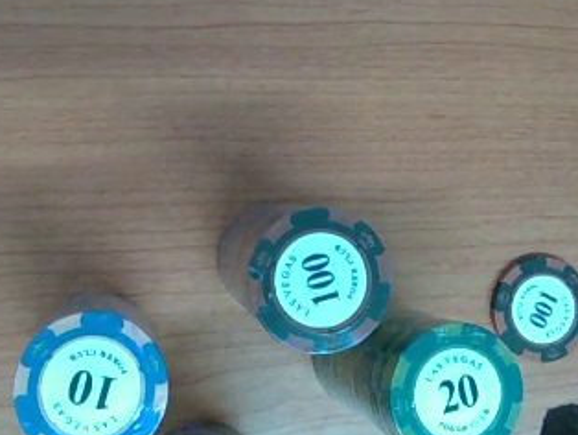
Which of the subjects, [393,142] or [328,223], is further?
[393,142]

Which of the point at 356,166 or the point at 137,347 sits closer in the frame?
the point at 137,347

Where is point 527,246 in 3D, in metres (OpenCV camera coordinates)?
(0.090, 0.011, 0.288)

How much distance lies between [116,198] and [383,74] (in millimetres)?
110

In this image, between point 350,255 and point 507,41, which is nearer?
point 350,255

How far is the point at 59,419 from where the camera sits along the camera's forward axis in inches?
7.08

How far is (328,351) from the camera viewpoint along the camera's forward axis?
19.8cm

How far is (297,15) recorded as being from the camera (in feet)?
0.875

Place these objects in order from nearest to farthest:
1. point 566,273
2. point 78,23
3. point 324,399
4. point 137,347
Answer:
1. point 137,347
2. point 78,23
3. point 324,399
4. point 566,273

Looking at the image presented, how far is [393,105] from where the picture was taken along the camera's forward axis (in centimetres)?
27.5

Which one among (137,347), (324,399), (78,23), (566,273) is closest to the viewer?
(137,347)

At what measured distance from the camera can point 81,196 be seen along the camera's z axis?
0.248 meters

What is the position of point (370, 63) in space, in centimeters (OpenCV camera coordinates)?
(3.0, -5.8, 27.4)

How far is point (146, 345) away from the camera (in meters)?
0.185

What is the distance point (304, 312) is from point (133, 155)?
0.094 meters

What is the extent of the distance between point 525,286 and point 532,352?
0.082 ft

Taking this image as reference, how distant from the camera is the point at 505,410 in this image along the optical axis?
0.690 ft

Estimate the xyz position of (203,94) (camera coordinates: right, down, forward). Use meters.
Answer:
(-0.031, -0.044, 0.258)

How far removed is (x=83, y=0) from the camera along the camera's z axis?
0.248 metres

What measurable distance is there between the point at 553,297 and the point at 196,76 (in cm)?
15.9

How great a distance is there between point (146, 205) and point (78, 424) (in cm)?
9.2

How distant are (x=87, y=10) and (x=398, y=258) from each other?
5.74 inches

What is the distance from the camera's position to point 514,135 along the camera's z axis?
0.942ft
